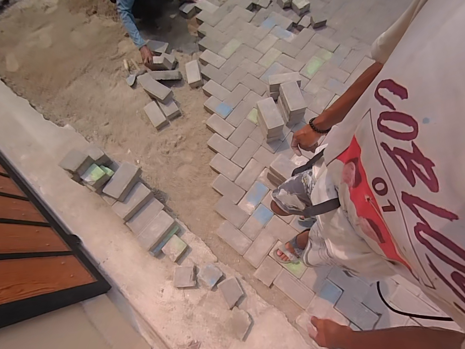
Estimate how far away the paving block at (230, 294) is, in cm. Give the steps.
Edge pixels: (223, 280), (236, 304)
True size ≈ 14.8 cm
Size in pixels = √((236 - 223)² + (304 - 280)²) = 27 px
Focal length ≈ 220 px
Distance from the camera = focal length × true size / size in pixels = 220 × 14.8 / 27 = 120.6 cm
